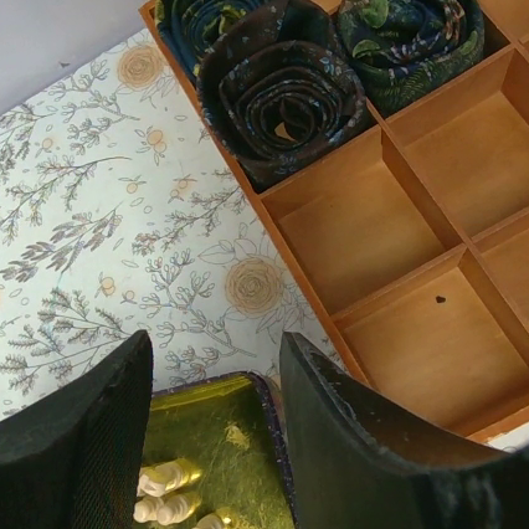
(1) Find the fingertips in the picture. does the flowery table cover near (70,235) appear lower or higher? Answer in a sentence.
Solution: The flowery table cover near (70,235) is higher in the picture.
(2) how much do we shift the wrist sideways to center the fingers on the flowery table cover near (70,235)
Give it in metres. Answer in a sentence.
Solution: Measured left/right from the fingertips, the flowery table cover near (70,235) sits 0.113 metres to the left.
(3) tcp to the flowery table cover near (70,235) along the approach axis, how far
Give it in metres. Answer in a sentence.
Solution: The forward distance from the fingertips along the approach axis to the flowery table cover near (70,235) is 0.204 metres.
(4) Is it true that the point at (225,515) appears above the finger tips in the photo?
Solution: No.
